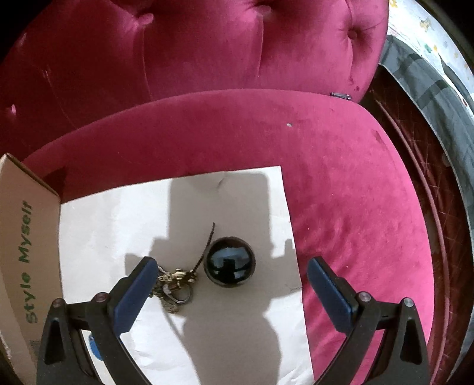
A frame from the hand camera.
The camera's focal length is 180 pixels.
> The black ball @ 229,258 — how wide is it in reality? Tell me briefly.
Best guess: 3.5 cm.
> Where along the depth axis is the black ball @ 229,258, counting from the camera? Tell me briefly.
It's 12.0 cm away.
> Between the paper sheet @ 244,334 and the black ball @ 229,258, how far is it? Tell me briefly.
The distance is about 8.1 cm.
